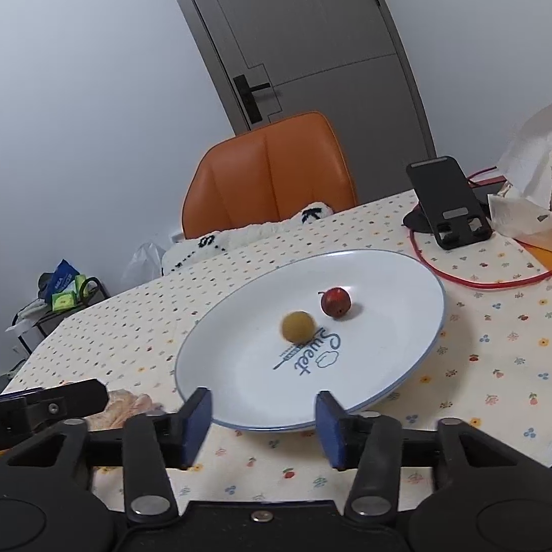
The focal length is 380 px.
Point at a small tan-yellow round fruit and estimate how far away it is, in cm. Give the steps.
Pixel: (298, 326)
Endpoints: (280, 328), (317, 328)
Size in the image = 317 - 280 = 37 px
Actual size ~ 3.0 cm
Depth = focal length * actual size / size in the image = 380 * 3.0 / 37 = 30.8 cm
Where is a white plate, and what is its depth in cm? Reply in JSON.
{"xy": [392, 282], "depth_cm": 29.2}
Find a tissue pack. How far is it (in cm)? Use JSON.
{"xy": [545, 201], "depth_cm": 25.1}
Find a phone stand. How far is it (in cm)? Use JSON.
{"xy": [450, 201], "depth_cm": 35.9}
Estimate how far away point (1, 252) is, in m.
1.899
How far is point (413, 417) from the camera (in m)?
0.205
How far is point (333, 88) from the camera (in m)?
1.475
